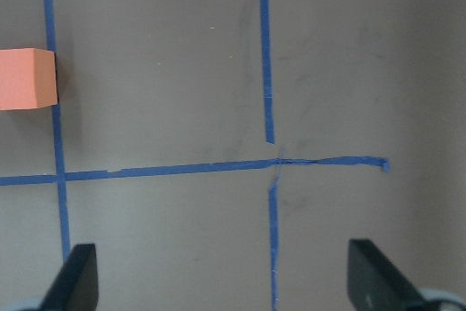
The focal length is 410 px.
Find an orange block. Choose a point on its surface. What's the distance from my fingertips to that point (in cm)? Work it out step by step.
Where the fingertips would meet: at (219, 251), depth: about 16.0 cm
Orange block: at (14, 78), depth: about 41.0 cm
Forward = object depth - fingertip depth = 41.0 - 16.0 = 25.0 cm
Right of the fingertips: about -18.5 cm
Down from the fingertips: about -8.2 cm
Distance = sqrt(forward^2 + right^2 + down^2) = sqrt(25.0^2 + (-18.5)^2 + (-8.2)^2) = 32.2 cm
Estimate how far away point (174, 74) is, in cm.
47.0
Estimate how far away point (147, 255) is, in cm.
48.6
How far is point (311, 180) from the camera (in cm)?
48.0
